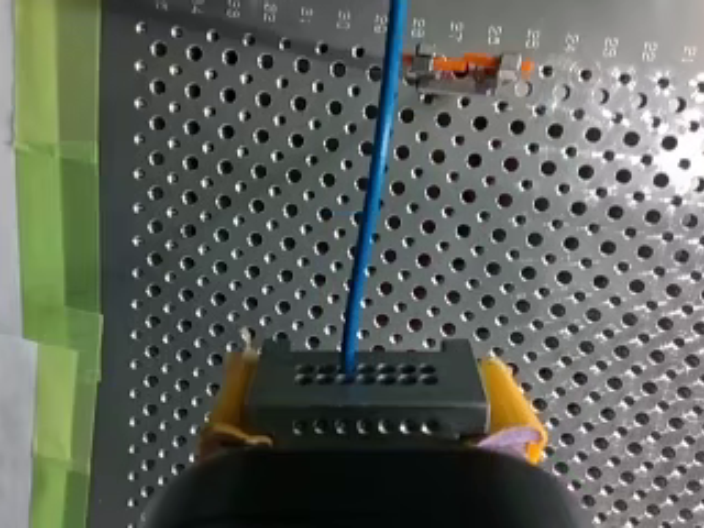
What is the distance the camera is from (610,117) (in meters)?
0.355

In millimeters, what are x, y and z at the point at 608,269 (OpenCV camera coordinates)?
(145, 3, 374)

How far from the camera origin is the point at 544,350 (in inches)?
15.31

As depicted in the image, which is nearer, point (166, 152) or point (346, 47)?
point (346, 47)

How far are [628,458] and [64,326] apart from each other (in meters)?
0.357

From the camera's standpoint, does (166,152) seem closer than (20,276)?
Yes

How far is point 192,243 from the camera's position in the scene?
0.395 metres

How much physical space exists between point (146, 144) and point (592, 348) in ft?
0.935

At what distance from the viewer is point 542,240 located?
376mm

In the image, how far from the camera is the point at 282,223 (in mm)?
387

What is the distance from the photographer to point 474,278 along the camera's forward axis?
383 millimetres

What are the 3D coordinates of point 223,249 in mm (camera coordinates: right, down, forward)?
(-77, -8, 394)

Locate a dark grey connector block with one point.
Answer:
(368, 405)

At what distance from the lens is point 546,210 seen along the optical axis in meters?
0.370

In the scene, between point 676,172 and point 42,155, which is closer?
point 676,172

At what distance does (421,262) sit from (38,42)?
0.818 ft

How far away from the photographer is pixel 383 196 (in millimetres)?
374

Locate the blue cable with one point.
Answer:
[372, 199]

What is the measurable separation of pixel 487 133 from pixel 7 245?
29.3 cm
